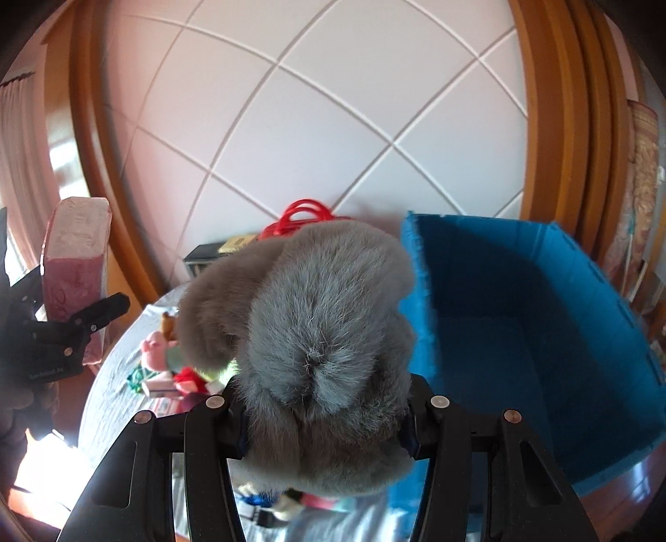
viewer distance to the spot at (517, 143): 56 cm.
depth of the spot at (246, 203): 81 cm.
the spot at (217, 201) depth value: 81 cm.
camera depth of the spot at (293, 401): 8 cm.
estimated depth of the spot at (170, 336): 63 cm.
